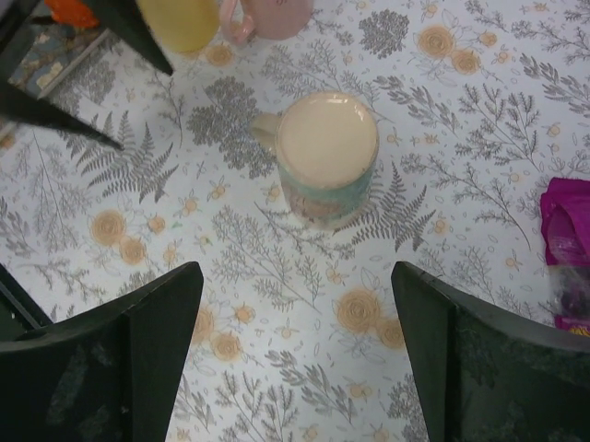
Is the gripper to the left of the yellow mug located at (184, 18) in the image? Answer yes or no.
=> no
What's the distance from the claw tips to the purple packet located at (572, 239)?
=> 29.9 cm
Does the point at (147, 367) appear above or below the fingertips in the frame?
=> below
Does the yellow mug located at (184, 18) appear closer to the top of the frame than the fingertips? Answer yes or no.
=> yes
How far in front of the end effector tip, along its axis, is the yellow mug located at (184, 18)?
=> 33.6 cm
